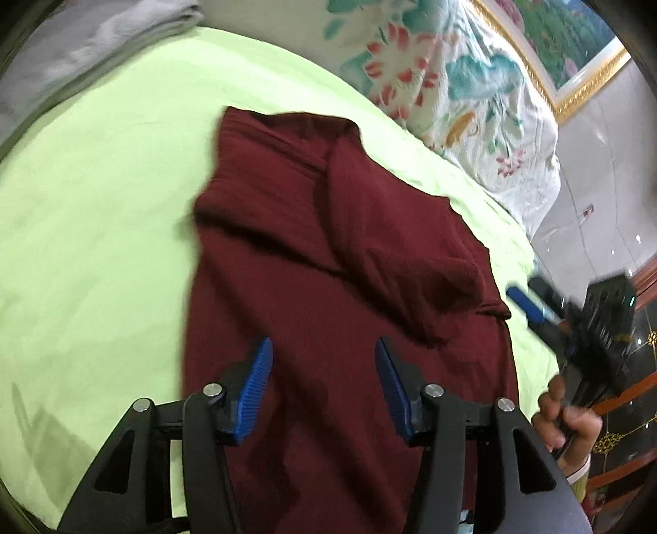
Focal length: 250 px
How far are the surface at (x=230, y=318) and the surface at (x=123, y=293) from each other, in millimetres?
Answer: They're about 82 millimetres apart.
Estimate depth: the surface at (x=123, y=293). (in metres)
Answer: About 0.135 metres from the camera.
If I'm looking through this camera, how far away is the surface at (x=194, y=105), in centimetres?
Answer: 22.6 centimetres, roughly.
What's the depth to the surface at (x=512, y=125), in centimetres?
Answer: That's 50.0 centimetres.
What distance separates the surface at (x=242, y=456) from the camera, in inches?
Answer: Close to 5.1 inches.
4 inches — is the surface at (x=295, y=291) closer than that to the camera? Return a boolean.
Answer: False
